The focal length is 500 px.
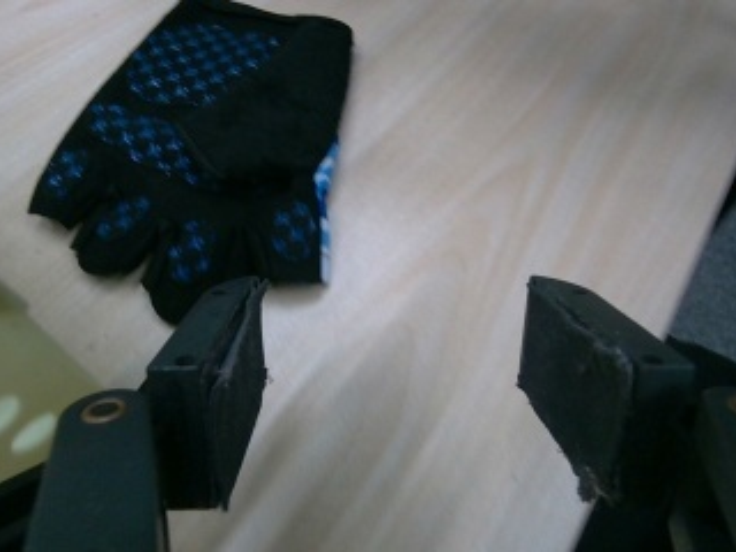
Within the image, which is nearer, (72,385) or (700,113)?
(72,385)

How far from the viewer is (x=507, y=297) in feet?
0.489

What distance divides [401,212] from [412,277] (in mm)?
23

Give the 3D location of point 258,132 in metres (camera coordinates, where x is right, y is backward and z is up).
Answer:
(-0.034, -0.154, 0.045)

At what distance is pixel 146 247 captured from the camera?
141 millimetres

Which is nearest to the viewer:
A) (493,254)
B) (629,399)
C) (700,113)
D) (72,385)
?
(629,399)

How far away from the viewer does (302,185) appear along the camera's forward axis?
150mm

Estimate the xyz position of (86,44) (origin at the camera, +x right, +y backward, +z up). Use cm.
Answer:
(-10.8, -18.7, 8.9)

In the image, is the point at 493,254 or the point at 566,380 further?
the point at 493,254

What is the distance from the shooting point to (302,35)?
0.181m

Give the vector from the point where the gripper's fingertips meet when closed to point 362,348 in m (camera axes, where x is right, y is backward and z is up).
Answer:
(-0.008, -0.024, -0.012)

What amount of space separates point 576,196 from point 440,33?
0.297ft

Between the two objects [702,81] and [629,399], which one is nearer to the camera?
[629,399]

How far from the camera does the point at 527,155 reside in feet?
0.579

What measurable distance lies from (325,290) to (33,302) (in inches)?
3.22

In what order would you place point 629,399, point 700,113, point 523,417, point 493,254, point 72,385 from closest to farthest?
point 629,399 → point 72,385 → point 523,417 → point 493,254 → point 700,113

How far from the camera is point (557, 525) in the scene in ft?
0.396

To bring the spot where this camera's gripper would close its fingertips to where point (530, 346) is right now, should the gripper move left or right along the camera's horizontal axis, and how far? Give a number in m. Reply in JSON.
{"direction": "right", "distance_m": 0.027}

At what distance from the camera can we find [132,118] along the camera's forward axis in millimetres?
158

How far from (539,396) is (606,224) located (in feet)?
0.291

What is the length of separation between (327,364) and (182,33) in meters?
0.132

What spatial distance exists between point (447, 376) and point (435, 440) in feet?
0.058

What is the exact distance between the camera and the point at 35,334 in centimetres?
8.8

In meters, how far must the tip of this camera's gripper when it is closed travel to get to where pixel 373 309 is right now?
0.031

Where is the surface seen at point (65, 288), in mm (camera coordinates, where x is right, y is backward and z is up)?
(-86, -139, -4)

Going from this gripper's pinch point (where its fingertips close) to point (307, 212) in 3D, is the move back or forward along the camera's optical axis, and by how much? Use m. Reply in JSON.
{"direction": "forward", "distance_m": 0.031}

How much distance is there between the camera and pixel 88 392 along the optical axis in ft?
0.316
